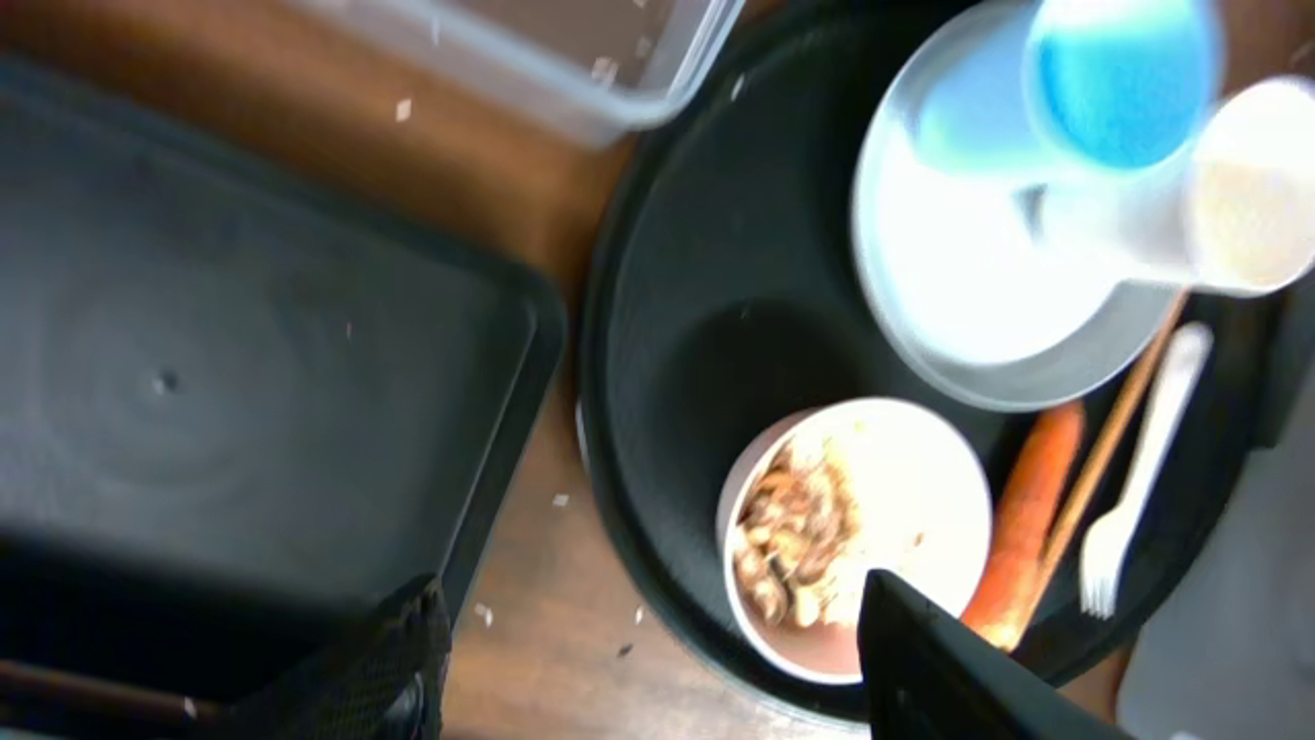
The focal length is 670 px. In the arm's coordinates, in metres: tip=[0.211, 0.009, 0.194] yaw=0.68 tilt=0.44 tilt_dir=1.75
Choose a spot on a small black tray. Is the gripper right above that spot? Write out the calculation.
Small black tray: at (280, 358)
Spot straight below the gripper: (553, 416)
Gap right in the image ≈ -0.107 m
Gap up in the image ≈ 0.026 m
Image right, in the arm's axes = (cos(yaw), sin(yaw)) = (cos(0.68), sin(0.68)) = (0.778, 0.629)
Image up, in the arm's axes = (-sin(yaw), cos(yaw)) = (-0.629, 0.778)
Move = gap right × image right + gap up × image up = -0.107 × (0.778, 0.629) + 0.026 × (-0.629, 0.778) = (-0.100, -0.047) m
Goal = tip + move = (0.211, 0.009) + (-0.100, -0.047) = (0.111, -0.038) m
Length of the move = √((-0.100)² + (-0.047)²) = 0.110 m
Lined up (within 0.02 m)? 0.110 ≥ 0.02, so no
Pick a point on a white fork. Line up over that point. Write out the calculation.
White fork: at (1106, 541)
Spot straight below the gripper: (553, 416)
Gap right in the image ≈ 0.291 m
Gap up in the image ≈ -0.072 m
Image right, in the arm's axes = (cos(yaw), sin(yaw)) = (cos(0.68), sin(0.68)) = (0.778, 0.629)
Image up, in the arm's axes = (-sin(yaw), cos(yaw)) = (-0.629, 0.778)
Move = gap right × image right + gap up × image up = 0.291 × (0.778, 0.629) + (-0.072) × (-0.629, 0.778) = (0.272, 0.127) m
Goal = tip + move = (0.211, 0.009) + (0.272, 0.127) = (0.483, 0.136) m
Length of the move = √(0.272² + 0.127²) = 0.300 m
Lined up before the move (within 0.02 m)? 0.300 ≥ 0.02, so no
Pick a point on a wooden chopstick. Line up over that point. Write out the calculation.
Wooden chopstick: at (1139, 381)
Spot straight below the gripper: (553, 416)
Gap right in the image ≈ 0.305 m
Gap up in the image ≈ 0.013 m
Image right, in the arm's axes = (cos(yaw), sin(yaw)) = (cos(0.68), sin(0.68)) = (0.778, 0.629)
Image up, in the arm's axes = (-sin(yaw), cos(yaw)) = (-0.629, 0.778)
Move = gap right × image right + gap up × image up = 0.305 × (0.778, 0.629) + 0.013 × (-0.629, 0.778) = (0.229, 0.202) m
Goal = tip + move = (0.211, 0.009) + (0.229, 0.202) = (0.440, 0.211) m
Length of the move = √(0.229² + 0.202²) = 0.305 m
Lined up before the move (within 0.02 m)? 0.305 ≥ 0.02, so no
